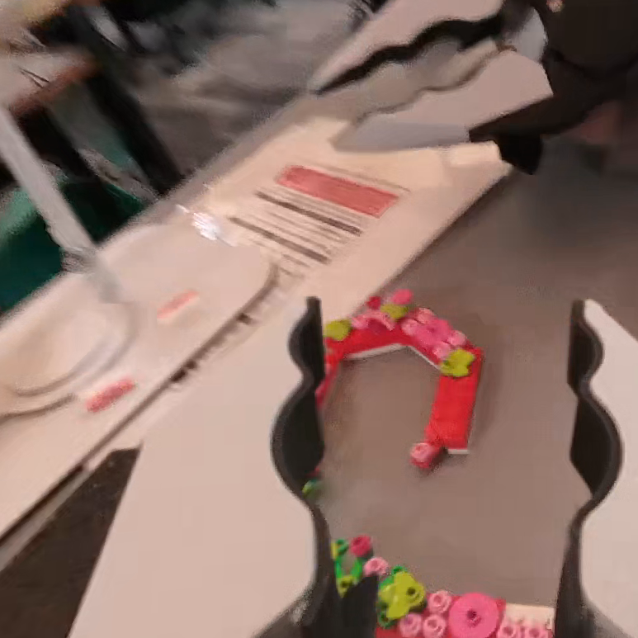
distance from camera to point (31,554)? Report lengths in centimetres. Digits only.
8.2

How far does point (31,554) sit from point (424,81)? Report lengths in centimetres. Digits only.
48.8

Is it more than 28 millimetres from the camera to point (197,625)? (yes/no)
Yes

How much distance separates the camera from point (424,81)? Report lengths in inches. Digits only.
20.1

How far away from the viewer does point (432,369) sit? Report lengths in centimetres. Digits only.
29.1

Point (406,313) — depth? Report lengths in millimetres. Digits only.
304

